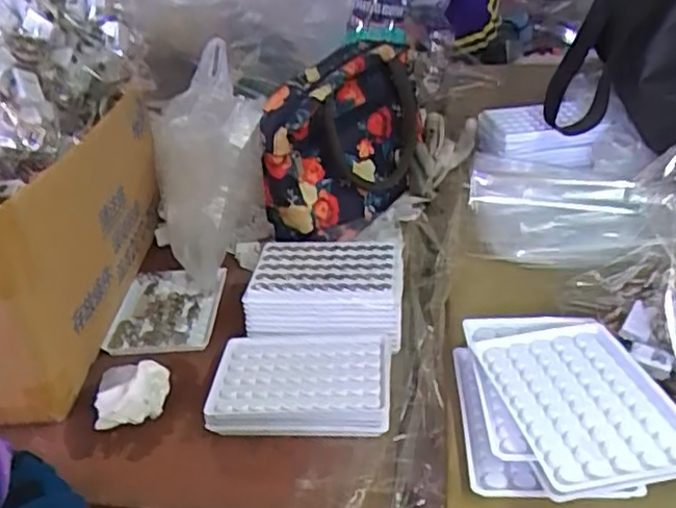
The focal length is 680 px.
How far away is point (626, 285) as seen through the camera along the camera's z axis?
1.567ft

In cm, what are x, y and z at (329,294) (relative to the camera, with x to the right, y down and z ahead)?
(-0.7, 3.2, 55.2)

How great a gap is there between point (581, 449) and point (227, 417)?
0.24 meters

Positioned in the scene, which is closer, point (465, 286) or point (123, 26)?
point (465, 286)

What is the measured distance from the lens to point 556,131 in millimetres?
714

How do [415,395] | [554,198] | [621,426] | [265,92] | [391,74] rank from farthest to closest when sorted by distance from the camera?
[265,92] > [391,74] > [554,198] > [415,395] > [621,426]

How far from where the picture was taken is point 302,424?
0.48m

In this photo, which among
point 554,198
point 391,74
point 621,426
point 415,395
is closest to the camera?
point 621,426

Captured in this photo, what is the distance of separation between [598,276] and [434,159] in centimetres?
30.1

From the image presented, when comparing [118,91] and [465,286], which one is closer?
[465,286]

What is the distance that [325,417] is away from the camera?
1.556ft

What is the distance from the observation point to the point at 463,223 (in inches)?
25.21

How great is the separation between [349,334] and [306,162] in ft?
0.60

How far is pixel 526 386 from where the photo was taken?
1.373 ft

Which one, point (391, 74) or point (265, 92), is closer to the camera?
point (391, 74)

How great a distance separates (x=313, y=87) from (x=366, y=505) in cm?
37.4

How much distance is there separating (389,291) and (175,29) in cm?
52.7

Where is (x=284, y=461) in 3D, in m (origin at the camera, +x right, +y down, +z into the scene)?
(-0.036, 0.141, 0.465)

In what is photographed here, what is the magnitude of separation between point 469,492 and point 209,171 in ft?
1.21

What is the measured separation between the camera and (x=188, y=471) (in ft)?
1.53

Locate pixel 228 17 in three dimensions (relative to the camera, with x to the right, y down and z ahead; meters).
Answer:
(-0.140, -0.302, 0.872)

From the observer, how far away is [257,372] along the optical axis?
0.52m

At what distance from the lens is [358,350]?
1.738ft
